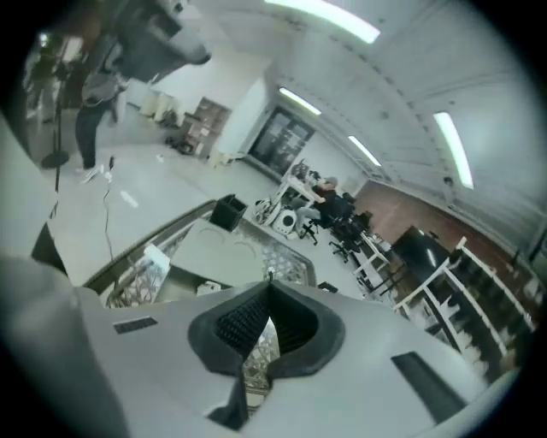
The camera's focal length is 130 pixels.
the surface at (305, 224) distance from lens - 275.0 cm.
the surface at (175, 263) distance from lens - 25.3 cm.
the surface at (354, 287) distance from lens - 214.6 cm.
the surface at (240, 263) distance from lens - 36.9 cm.
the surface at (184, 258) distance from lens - 27.4 cm.
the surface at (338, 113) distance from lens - 270.7 cm.
